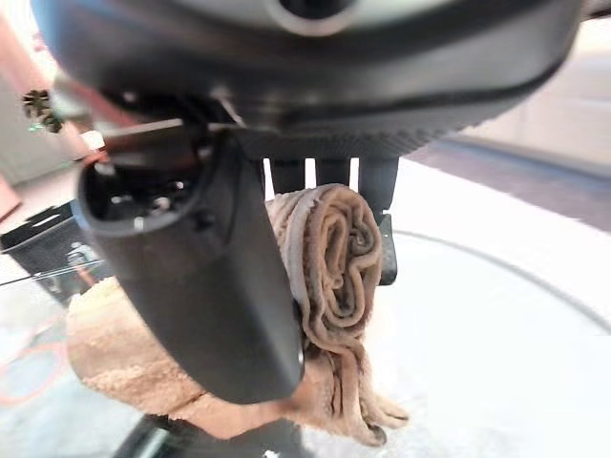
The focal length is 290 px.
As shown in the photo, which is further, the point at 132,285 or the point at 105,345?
the point at 105,345

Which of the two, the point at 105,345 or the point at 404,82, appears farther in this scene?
the point at 105,345

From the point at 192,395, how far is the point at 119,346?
39 mm

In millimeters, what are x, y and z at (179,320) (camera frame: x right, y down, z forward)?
(-29, 19, 67)

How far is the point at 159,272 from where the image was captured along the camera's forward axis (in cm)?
5.9

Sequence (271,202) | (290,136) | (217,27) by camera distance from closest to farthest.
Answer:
(217,27), (290,136), (271,202)

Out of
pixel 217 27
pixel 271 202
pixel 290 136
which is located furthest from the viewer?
pixel 271 202

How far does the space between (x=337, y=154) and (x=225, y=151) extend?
2.9cm

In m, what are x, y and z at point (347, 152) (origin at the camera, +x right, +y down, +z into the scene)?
(0.012, -0.022, 0.075)

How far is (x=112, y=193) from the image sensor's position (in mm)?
62

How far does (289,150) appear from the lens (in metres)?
0.072

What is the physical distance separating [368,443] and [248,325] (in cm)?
7.2

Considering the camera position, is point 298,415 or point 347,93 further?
point 298,415

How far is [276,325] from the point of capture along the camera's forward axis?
0.081 m

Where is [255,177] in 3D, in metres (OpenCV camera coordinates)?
(-0.012, -0.015, 0.070)

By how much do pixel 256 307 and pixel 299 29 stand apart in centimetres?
5.9

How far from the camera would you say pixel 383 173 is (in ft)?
0.356

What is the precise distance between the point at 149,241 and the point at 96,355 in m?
0.109

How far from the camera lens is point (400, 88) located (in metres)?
0.050

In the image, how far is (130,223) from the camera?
0.055 metres

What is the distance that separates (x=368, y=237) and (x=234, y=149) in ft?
0.174

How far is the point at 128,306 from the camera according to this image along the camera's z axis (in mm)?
130

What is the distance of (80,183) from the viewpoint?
60 mm
